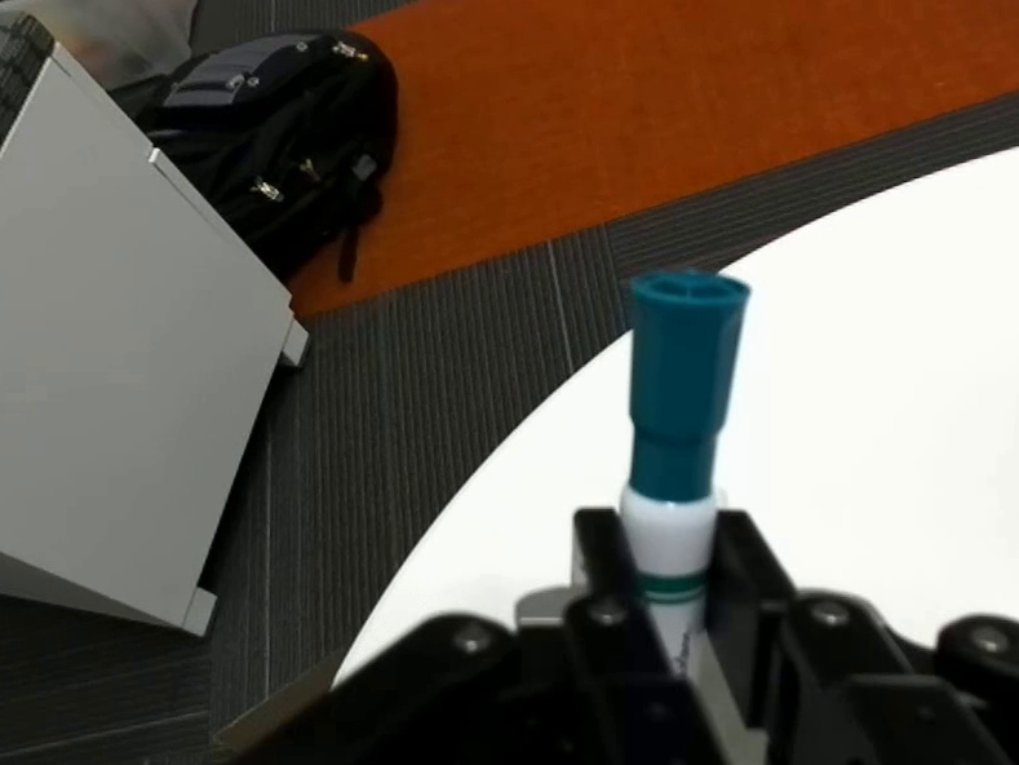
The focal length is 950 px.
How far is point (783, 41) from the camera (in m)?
1.270
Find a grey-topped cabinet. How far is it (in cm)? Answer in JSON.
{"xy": [66, 336], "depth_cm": 93.4}
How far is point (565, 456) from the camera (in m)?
0.321
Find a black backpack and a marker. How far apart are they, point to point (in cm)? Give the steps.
Black backpack: pixel (273, 144), depth: about 127.1 cm
Marker: pixel (685, 374), depth: about 14.6 cm
Offset across the image: about 52.5 cm
Depth offset = 127.1 - 14.6 = 112.5 cm
Total distance = sqrt(offset across the image^2 + depth offset^2) = sqrt(52.5^2 + 112.5^2) = 124.1 cm
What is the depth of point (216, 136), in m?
1.308
